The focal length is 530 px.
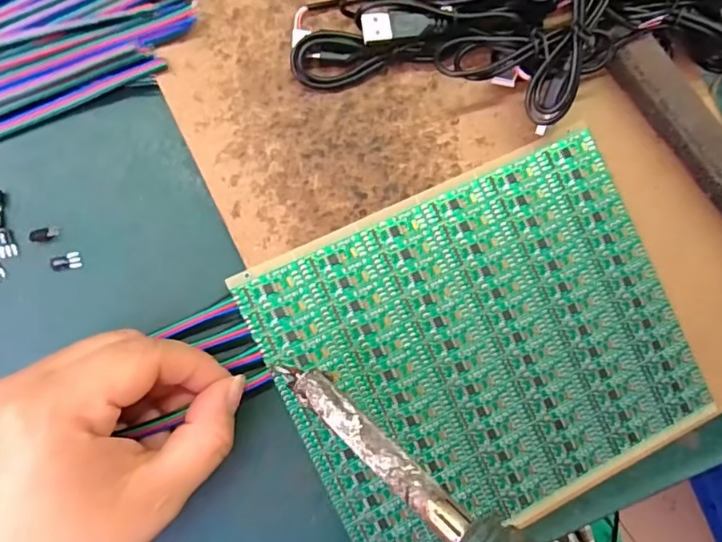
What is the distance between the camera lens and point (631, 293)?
0.263 meters

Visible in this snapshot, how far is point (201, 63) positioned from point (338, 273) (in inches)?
4.49

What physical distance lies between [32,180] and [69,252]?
0.116 ft

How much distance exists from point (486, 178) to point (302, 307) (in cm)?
11.0

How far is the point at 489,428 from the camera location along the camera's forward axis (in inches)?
9.84

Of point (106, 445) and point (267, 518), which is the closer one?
point (106, 445)

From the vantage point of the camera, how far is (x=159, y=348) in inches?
8.14

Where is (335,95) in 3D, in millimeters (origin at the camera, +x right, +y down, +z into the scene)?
(-11, -83, 264)

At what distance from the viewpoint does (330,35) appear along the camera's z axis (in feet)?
0.838

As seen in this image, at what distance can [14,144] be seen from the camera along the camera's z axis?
0.829ft

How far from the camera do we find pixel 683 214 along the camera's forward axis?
27.7cm

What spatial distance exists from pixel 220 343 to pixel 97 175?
9.4cm

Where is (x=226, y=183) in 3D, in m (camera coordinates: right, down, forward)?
(-0.061, -0.039, 0.253)

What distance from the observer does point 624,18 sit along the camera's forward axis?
10.18 inches

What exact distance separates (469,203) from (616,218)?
3.05 inches

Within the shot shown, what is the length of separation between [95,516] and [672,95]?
1.010 feet

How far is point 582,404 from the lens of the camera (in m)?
0.256

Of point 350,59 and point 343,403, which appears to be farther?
point 350,59

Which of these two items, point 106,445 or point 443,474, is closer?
point 106,445

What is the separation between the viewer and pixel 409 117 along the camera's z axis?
0.266 m

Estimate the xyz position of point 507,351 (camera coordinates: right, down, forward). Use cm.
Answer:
(7.2, 4.0, 25.5)
